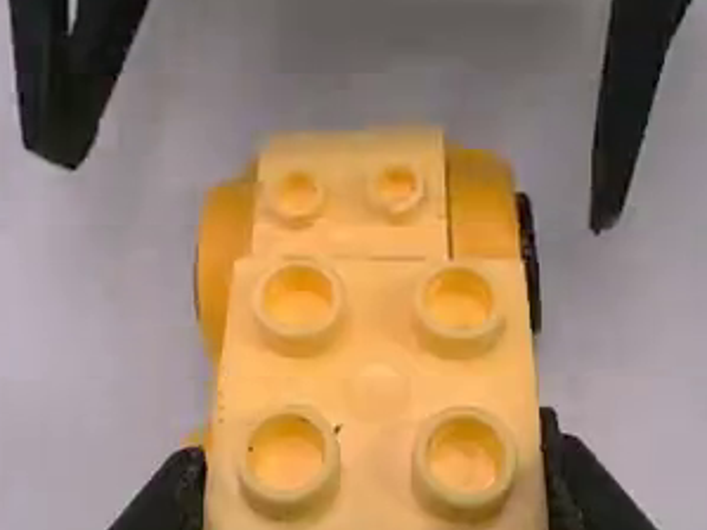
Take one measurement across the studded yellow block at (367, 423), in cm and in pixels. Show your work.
Physical size ≈ 3.1 cm
Edge pixels: (211, 423), (537, 423)
Size in pixels = 537 − 211 = 326 px
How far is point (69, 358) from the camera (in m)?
0.184
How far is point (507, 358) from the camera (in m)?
0.094
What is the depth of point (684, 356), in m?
0.170
